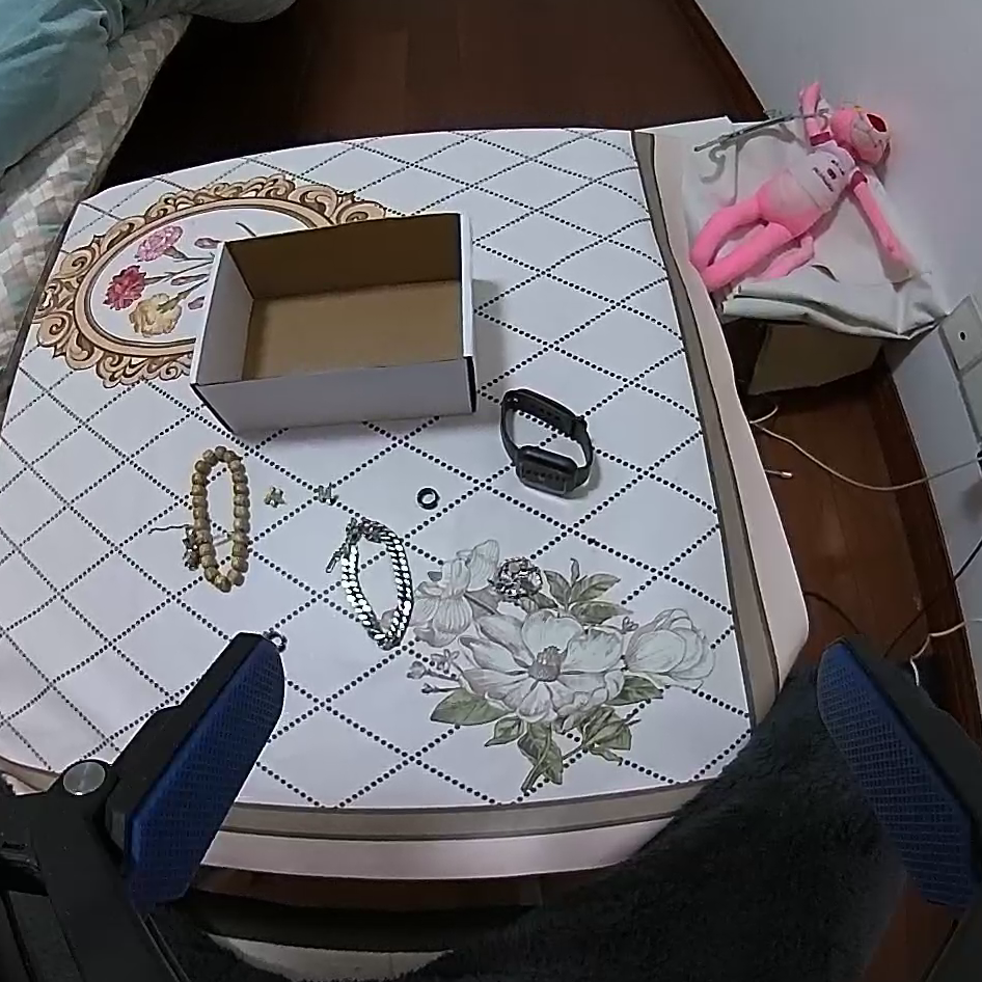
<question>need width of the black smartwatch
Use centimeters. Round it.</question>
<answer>6</answer>
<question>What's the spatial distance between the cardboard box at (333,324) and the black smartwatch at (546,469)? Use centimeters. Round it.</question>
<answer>20</answer>
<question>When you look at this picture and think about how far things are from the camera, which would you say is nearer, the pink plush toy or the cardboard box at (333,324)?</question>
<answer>cardboard box</answer>
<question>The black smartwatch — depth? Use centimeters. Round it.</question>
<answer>38</answer>
